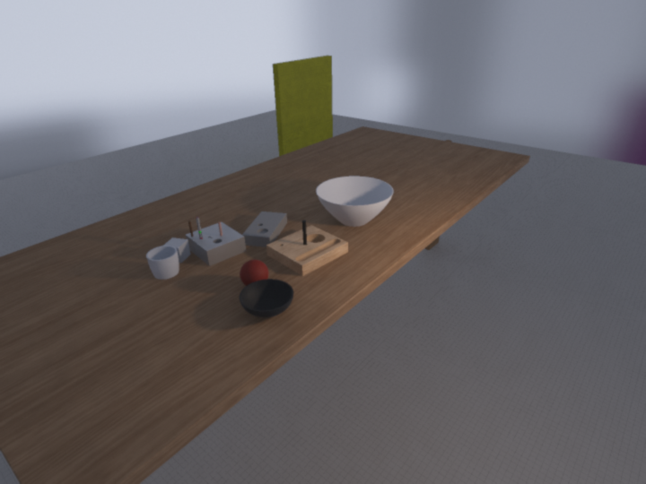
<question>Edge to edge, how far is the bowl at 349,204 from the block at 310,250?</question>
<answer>~6 centimeters</answer>
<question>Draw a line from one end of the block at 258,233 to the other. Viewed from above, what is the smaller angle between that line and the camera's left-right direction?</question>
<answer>~77°</answer>
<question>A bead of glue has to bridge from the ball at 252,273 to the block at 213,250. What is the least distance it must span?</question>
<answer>~12 centimeters</answer>
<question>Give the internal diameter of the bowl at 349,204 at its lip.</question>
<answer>~22 centimeters</answer>
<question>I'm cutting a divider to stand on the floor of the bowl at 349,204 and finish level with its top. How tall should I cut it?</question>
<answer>~9 centimeters</answer>
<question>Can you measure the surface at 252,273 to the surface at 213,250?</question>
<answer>~18 centimeters</answer>
